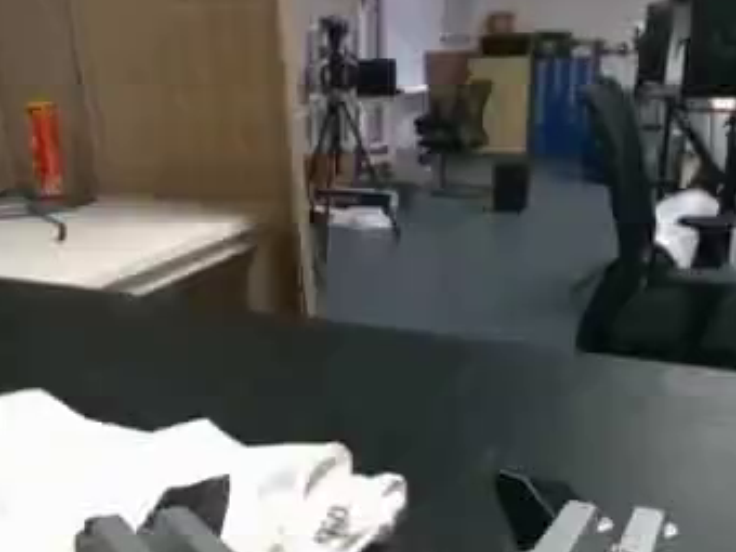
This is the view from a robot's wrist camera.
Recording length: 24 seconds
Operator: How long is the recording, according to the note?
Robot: The recording is 24 seconds long.
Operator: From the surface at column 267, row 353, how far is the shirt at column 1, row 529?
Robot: approximately 32.9 cm
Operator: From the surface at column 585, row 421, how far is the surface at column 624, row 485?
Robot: approximately 8.9 cm
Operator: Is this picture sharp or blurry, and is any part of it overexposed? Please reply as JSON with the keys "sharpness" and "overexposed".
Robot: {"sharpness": "blurry", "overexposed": true}
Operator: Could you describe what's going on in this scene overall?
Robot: A gripper's jaws reach in over a dark tabletop where a crumpled white cloth with some dark print is lying. Behind it is a room with a grey-blue floor, office chairs, a tripod with equipment on it and some cabinets. On the left, a red-orange cylinder stands on a pale surface beside a wooden panel.
